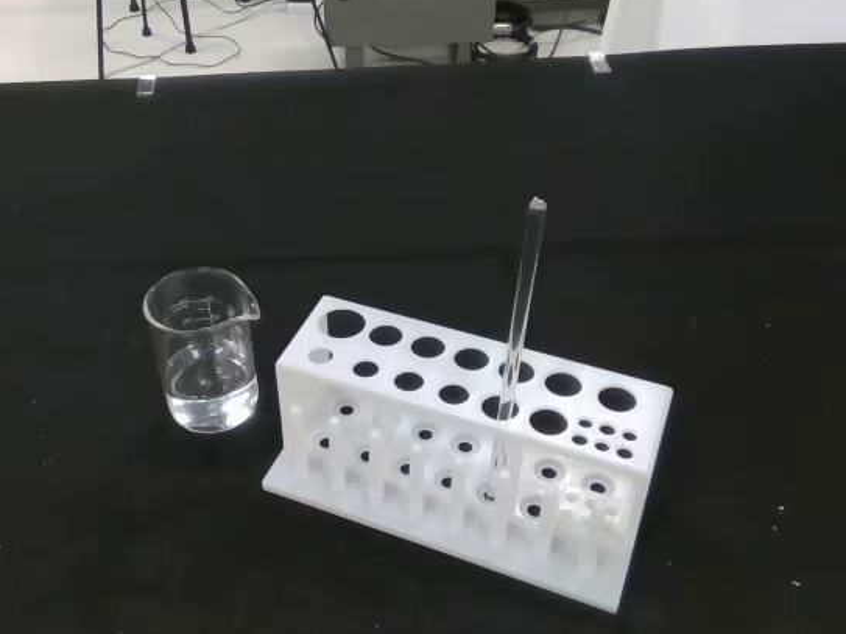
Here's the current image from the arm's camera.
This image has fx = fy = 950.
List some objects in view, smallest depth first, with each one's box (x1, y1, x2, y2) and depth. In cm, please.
white test tube rack: [263, 298, 672, 612]; 58.3 cm
glass beaker: [143, 268, 260, 433]; 66.8 cm

